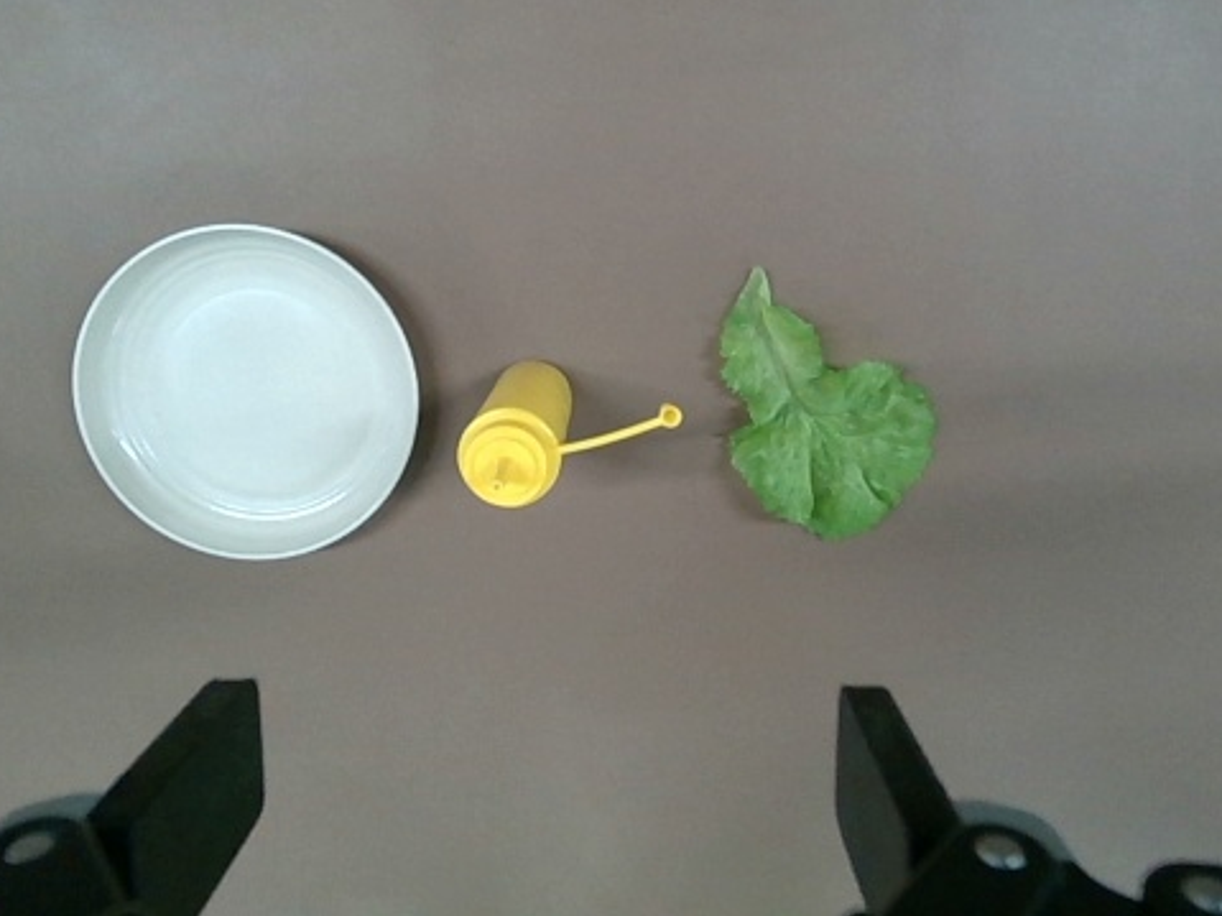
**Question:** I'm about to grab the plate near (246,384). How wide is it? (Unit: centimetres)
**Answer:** 19.7 cm

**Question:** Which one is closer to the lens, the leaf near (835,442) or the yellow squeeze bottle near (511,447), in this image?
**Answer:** the yellow squeeze bottle

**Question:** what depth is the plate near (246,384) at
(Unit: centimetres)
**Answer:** 58.6 cm

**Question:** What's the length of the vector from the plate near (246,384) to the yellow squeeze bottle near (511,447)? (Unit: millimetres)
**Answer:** 226 mm

